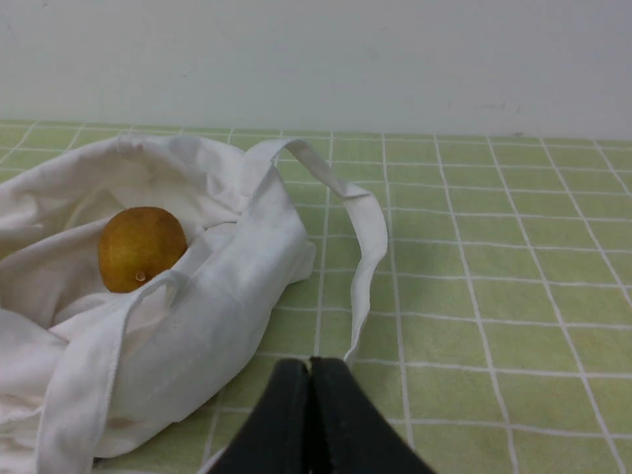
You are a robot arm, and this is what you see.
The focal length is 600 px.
From where this photo was taken, how far away is pixel (43,88)? (Unit: mm) No need to be exact.
582 mm
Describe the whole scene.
A white cloth bag with handles lies open on a green tiled surface, with a round, brownish-orange object resting in it. A plain pale wall runs along the back. The dark tips of a gripper show at the bottom of the view.
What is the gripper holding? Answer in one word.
Nothing
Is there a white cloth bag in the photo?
Yes, on the left.
